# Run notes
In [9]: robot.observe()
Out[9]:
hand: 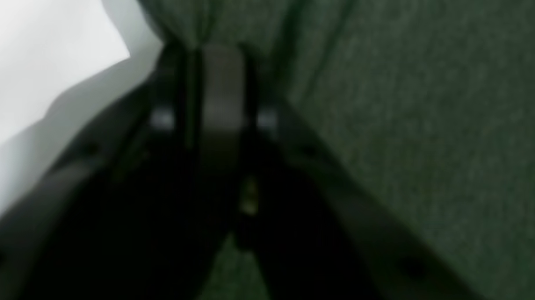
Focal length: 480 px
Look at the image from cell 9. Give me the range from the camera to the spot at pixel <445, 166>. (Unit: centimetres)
about 15.5 centimetres

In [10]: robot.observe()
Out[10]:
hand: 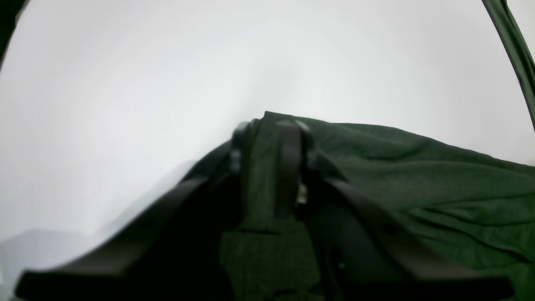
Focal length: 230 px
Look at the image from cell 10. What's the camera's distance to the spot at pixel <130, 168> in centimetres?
about 14.8 centimetres

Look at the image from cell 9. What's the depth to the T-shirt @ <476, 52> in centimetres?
about 16.3 centimetres

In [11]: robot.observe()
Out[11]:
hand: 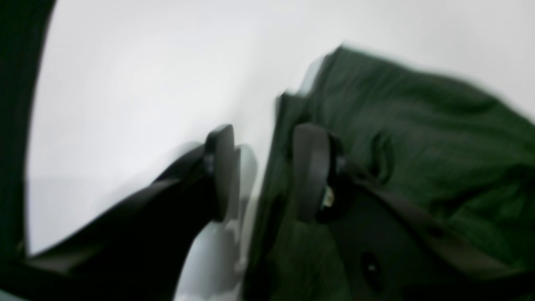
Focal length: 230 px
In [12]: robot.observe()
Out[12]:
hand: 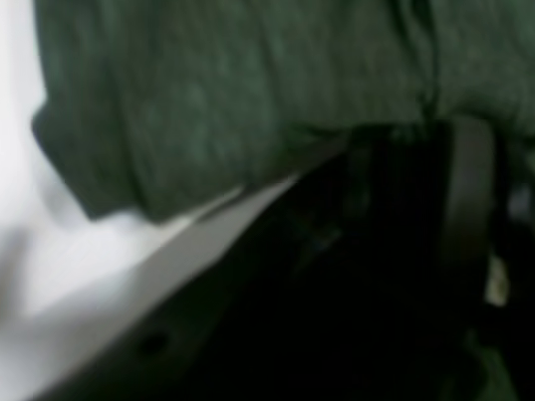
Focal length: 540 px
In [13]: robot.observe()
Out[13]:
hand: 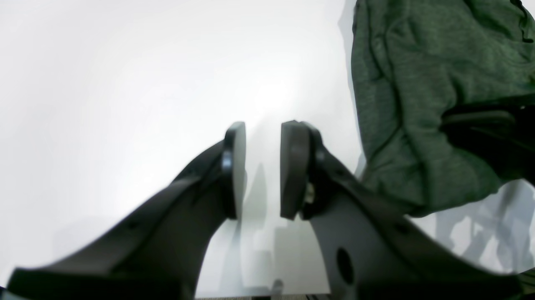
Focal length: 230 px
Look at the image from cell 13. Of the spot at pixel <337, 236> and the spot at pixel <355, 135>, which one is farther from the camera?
the spot at pixel <355, 135>

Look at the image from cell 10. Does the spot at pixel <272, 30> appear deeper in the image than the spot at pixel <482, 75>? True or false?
false

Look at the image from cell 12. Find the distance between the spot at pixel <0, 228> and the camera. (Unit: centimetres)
about 11.1 centimetres

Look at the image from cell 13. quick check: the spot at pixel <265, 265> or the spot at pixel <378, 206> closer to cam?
the spot at pixel <378, 206>

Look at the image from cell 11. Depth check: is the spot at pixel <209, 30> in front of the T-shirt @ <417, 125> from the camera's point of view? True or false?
true

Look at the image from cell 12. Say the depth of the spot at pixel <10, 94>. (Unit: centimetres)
about 10.5 centimetres

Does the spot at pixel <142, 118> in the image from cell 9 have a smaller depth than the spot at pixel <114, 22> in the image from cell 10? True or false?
true

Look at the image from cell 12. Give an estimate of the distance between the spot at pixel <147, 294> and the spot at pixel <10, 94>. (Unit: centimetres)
about 4.1 centimetres

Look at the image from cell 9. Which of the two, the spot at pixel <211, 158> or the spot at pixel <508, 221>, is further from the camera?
the spot at pixel <508, 221>

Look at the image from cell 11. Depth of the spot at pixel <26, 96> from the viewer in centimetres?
about 12.2 centimetres

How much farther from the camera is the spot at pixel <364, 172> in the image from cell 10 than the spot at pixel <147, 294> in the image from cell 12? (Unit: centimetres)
8.0 centimetres

